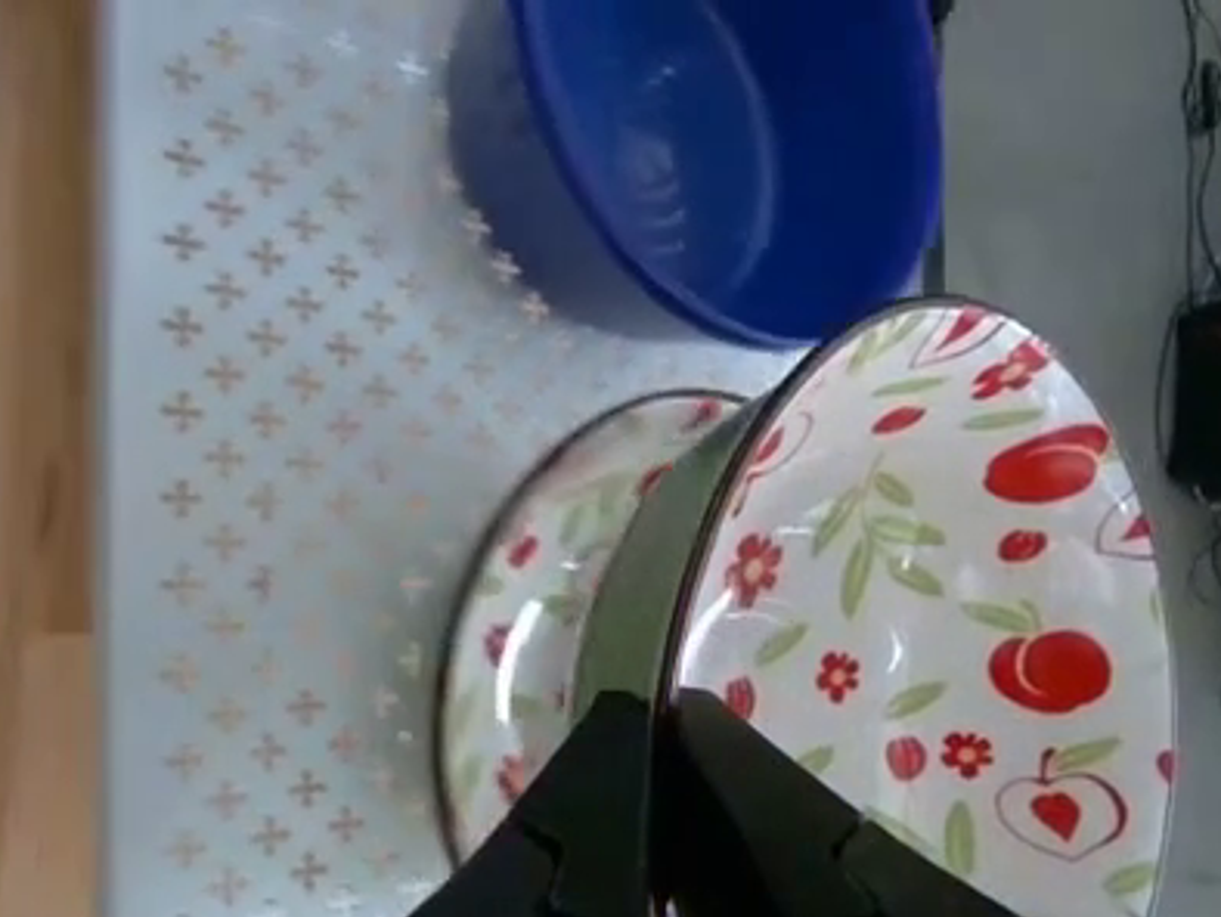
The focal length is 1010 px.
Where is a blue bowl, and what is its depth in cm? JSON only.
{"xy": [695, 137], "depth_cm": 25.2}
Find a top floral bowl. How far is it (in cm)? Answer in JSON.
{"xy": [881, 571], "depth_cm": 17.4}
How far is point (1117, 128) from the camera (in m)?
2.526
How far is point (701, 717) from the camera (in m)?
0.095
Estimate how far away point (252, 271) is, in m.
0.195
